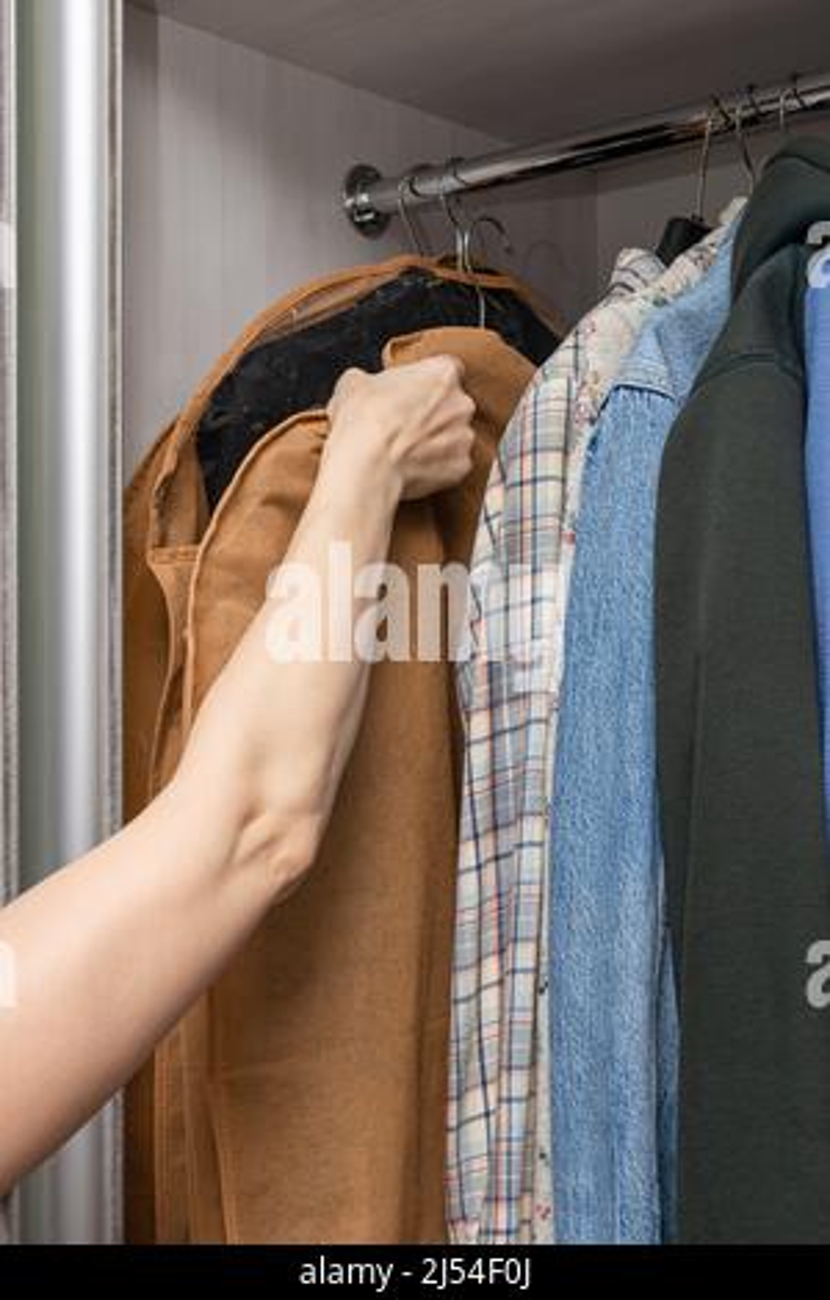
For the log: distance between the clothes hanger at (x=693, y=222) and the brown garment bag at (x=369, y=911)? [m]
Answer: about 0.53 m
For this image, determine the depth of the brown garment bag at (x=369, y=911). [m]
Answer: about 1.49 m
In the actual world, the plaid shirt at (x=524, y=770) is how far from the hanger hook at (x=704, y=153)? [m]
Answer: about 0.46 m
